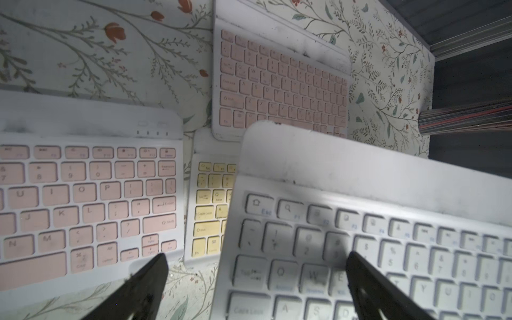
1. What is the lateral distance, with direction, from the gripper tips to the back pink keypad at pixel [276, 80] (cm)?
Right 2.9 cm.
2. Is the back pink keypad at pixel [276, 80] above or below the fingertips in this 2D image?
Above.
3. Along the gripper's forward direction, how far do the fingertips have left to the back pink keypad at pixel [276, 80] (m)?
0.202 m.
